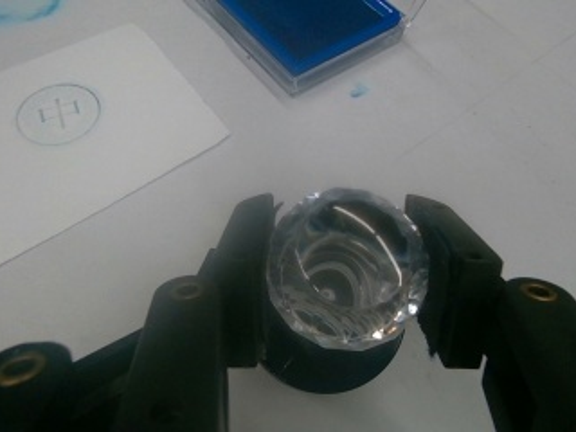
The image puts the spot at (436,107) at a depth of 21.9 cm.
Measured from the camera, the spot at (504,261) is 17.8 cm away.
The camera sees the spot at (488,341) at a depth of 7.5 cm.
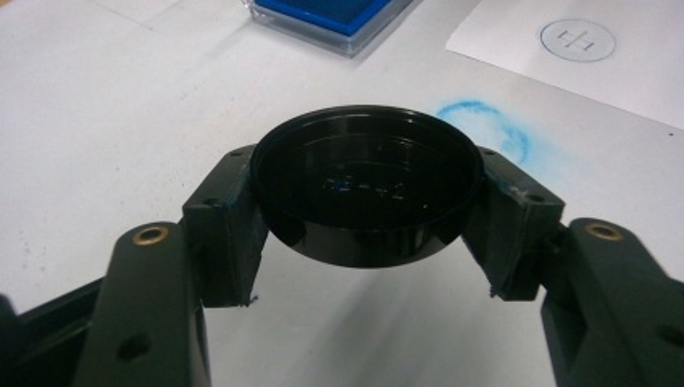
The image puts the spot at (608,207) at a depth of 14.5 cm.
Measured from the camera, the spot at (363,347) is 12.5 cm away.
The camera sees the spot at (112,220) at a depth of 16.5 cm.
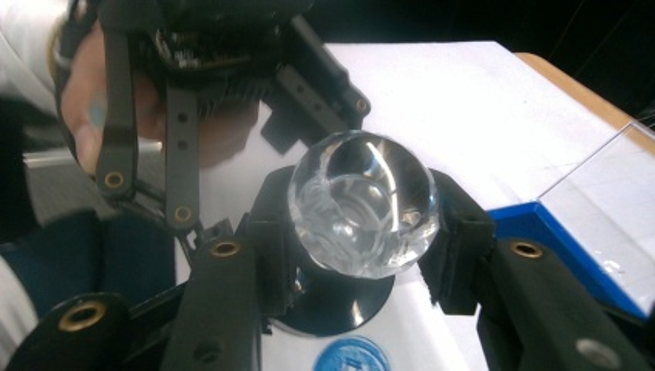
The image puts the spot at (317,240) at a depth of 7.1 cm.
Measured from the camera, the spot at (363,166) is 7.8 cm away.
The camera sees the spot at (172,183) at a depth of 11.0 cm.
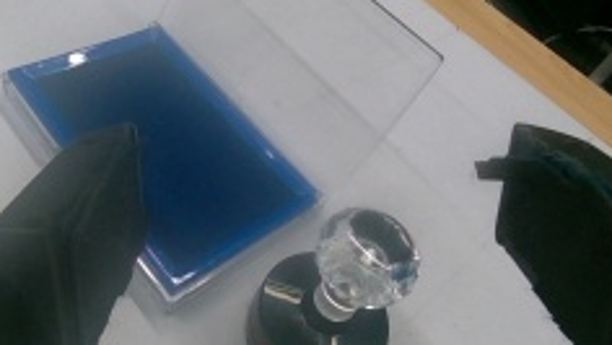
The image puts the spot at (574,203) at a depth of 8.2 cm.
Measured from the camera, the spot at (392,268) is 17.8 cm away.
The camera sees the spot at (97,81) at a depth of 26.5 cm.
